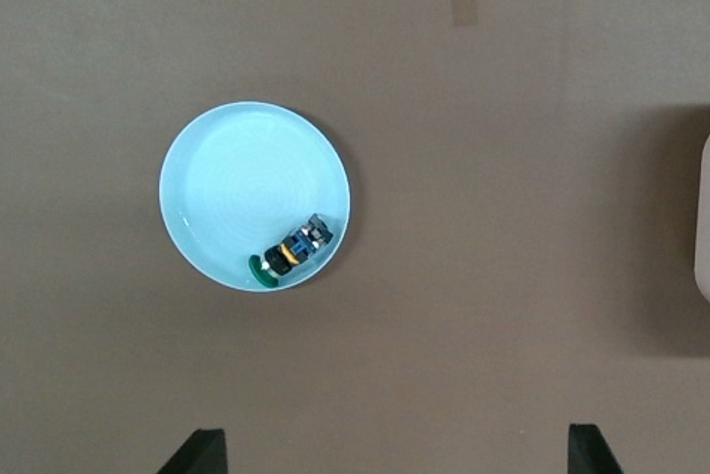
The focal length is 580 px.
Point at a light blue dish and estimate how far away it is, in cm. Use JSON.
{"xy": [249, 170], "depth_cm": 56.3}
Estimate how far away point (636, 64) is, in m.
0.540
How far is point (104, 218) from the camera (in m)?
0.576
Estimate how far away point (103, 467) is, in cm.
62.6
